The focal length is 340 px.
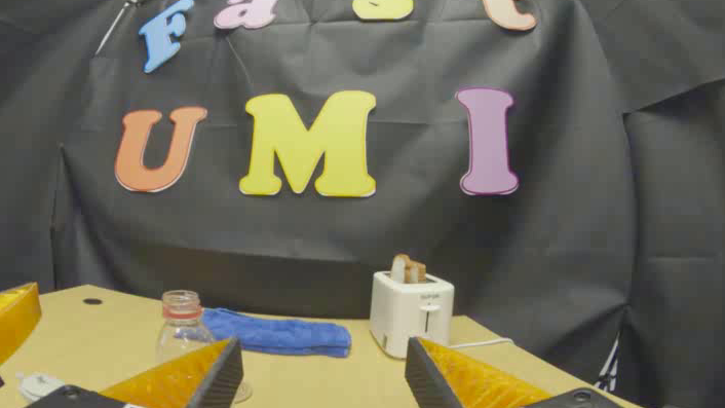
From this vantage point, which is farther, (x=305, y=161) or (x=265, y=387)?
(x=305, y=161)

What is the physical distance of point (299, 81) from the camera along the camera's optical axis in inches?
32.19

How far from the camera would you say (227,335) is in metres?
0.526

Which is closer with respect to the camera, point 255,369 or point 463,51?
point 255,369

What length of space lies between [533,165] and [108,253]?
1133mm

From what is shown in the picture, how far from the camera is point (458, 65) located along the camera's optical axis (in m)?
0.785

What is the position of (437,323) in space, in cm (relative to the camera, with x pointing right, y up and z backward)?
(13.0, -22.0, -52.0)

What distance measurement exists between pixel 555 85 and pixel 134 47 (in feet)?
4.365

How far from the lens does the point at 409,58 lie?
81.6 cm

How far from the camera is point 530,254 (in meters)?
0.691

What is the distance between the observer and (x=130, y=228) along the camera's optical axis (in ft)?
2.438

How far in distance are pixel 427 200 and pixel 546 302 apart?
0.395 m

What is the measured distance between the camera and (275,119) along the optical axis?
0.803 m

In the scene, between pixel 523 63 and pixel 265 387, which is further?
pixel 523 63

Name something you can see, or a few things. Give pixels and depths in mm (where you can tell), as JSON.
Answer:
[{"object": "bottle", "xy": [180, 325], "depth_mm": 189}, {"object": "teapot", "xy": [39, 385]}]

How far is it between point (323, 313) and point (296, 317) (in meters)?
0.068

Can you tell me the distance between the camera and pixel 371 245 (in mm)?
740

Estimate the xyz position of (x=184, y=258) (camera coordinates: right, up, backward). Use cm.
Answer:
(-43.8, -14.9, -74.3)
